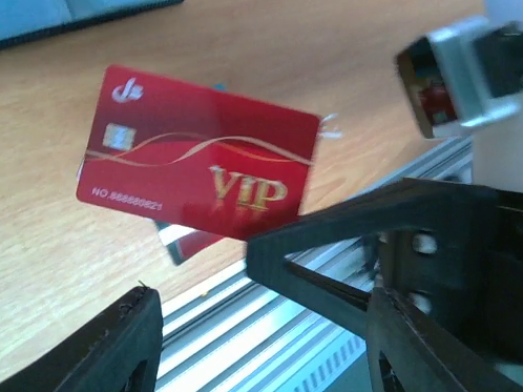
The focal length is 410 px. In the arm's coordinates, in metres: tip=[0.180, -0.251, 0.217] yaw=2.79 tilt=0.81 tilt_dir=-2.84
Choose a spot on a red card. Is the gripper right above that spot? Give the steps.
Red card: at (182, 152)
Going straight down, the gripper lands at: (52, 217)
Gap right in the image ~ 0.012 m
Gap up in the image ~ 0.038 m
Image right, in the arm's axes = (cos(yaw), sin(yaw)) = (cos(2.79), sin(2.79)) = (-0.939, 0.344)
Image up, in the arm's axes = (-sin(yaw), cos(yaw)) = (-0.344, -0.939)
Move = gap right * image right + gap up * image up = 0.012 * (-0.939, 0.344) + 0.038 * (-0.344, -0.939) = (-0.024, -0.032) m
Target = tip + move = (0.180, -0.251) + (-0.024, -0.032) = (0.156, -0.283) m
Distance to move = sqrt((-0.024)**2 + (-0.032)**2) = 0.040 m
Lined up (within 0.02 m)? 0.040 >= 0.02, so no
